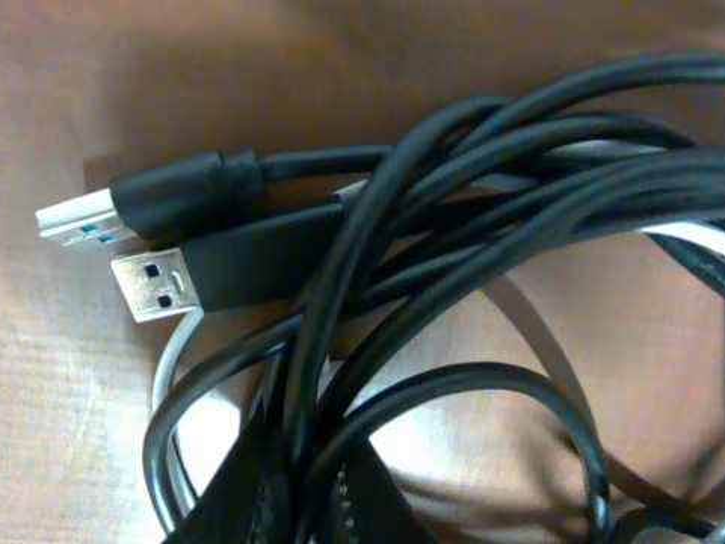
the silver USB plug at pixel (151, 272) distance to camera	9 centimeters
